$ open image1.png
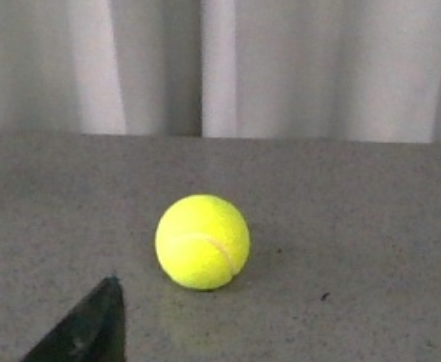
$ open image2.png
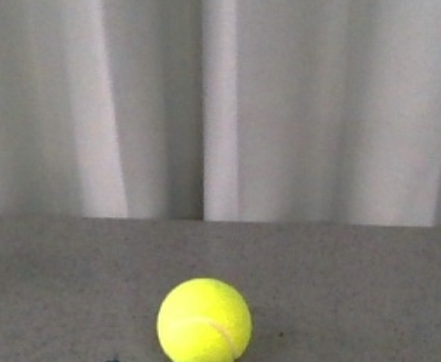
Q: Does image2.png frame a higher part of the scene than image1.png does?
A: yes
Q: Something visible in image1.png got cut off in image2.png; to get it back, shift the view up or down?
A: down
